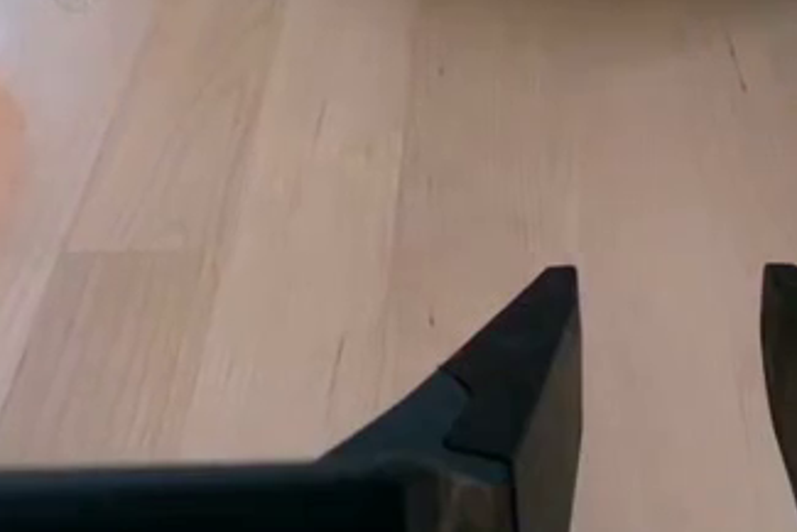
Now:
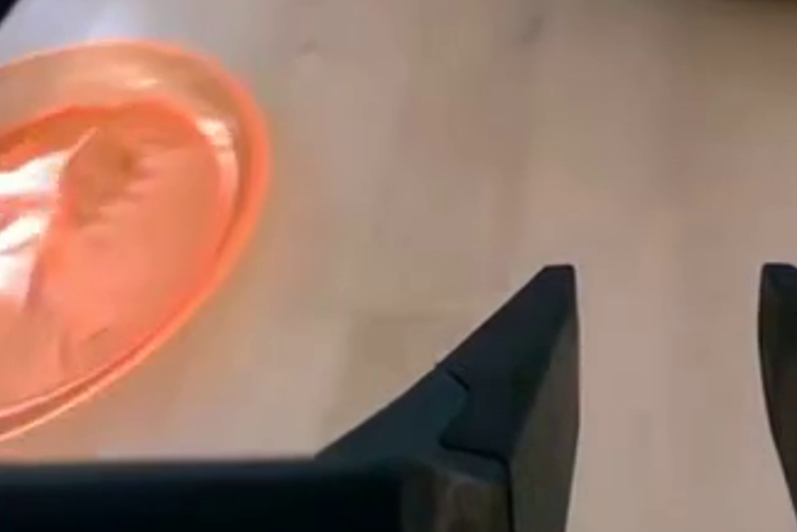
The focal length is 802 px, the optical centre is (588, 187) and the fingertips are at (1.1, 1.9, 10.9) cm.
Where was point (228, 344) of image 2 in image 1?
out of view
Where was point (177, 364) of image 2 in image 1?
out of view
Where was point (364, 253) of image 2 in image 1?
[80, 191]
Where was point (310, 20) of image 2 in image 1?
out of view
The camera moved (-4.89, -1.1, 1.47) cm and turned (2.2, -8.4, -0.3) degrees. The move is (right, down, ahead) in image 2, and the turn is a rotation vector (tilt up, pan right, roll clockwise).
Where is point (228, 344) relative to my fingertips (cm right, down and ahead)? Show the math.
In image 1: out of view, so can't triangulate
Depth ≈ 23.0 cm
Right of the camera = (x − centre x) × depth ÷ focal length = (228 − 588) × 23.0 ÷ 802 = -10.3 cm
Down from the camera = (y − centre y) × depth ÷ focal length = (344 − 187) × 23.0 ÷ 802 = 4.5 cm
From the fingertips = (right, down, depth) − fingertips = (-10.3, 4.5, 23.0) − (1.1, 1.9, 10.9) = (-11.4, 2.6, 12.1) cm
Between the fingers? no
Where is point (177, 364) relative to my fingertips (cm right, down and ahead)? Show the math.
In image 1: out of view, so can't triangulate
Depth ≈ 22.7 cm
Right of the camera ≈ -11.8 cm
Down from the camera ≈ 5.0 cm
From the fingertips = (right, down, depth) − fingertips = (-11.8, 5.0, 22.7) − (1.1, 1.9, 10.9) = (-12.9, 3.1, 11.8) cm
Between the fingers? no
